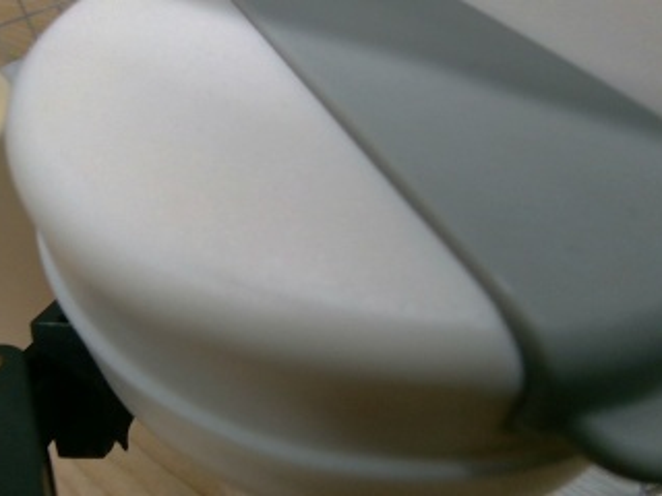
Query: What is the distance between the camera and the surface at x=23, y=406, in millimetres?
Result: 62 millimetres
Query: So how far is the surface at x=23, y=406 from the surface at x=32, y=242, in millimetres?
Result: 95 millimetres
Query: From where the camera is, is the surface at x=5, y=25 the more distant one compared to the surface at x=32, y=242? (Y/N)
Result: Y
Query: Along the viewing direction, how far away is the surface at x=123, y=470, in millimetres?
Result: 147 millimetres
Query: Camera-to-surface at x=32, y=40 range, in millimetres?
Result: 341 millimetres
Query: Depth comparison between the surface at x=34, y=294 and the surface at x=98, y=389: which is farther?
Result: the surface at x=34, y=294
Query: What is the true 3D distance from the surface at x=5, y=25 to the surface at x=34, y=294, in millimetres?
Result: 336 millimetres
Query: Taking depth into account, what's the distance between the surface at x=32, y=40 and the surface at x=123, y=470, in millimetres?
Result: 353 millimetres
